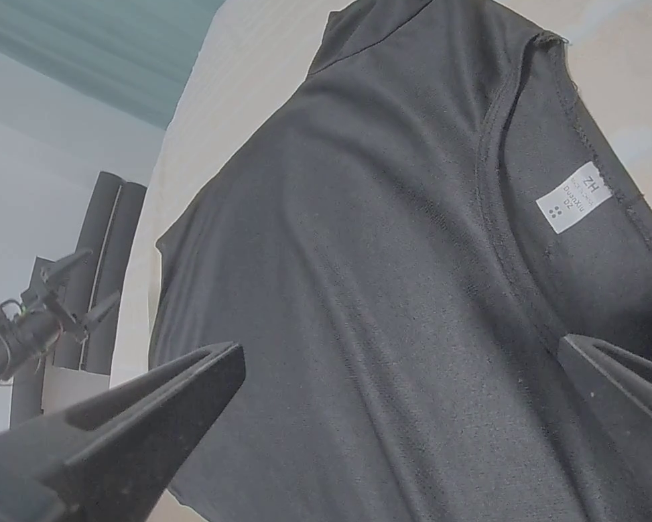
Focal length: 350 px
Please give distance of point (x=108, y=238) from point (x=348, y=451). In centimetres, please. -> 230.1 centimetres
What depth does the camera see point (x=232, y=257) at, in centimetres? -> 36.3 centimetres
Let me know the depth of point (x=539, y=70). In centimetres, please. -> 14.1 centimetres
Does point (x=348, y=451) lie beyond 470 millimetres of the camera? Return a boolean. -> false
